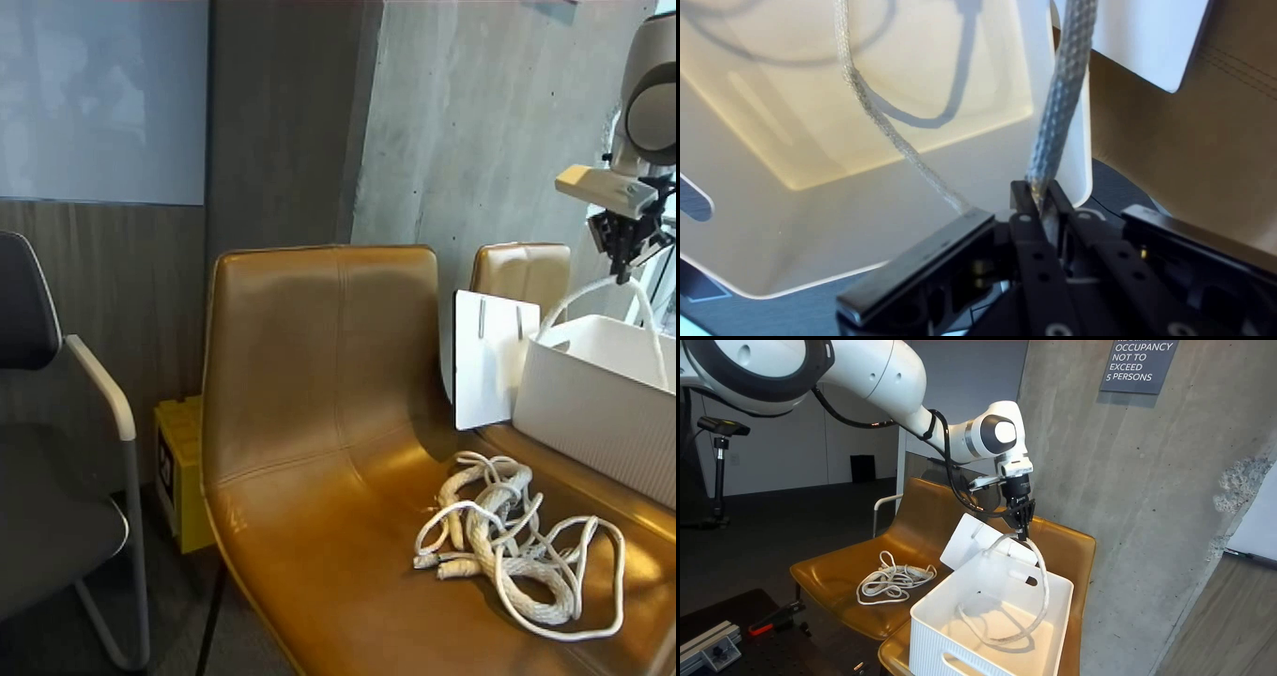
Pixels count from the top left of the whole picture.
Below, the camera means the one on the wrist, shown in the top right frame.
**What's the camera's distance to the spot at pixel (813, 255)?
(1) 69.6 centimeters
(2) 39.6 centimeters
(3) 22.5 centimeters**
(2)

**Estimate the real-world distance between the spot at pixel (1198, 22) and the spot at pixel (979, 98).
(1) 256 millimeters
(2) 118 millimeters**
(1)

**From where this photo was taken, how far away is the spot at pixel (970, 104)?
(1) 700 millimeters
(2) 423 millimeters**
(2)

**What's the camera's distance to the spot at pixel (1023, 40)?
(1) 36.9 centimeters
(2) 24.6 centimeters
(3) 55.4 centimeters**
(1)

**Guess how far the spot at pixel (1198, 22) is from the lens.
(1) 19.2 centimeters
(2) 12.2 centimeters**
(1)

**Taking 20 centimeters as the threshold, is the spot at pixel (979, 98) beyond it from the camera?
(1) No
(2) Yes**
(2)

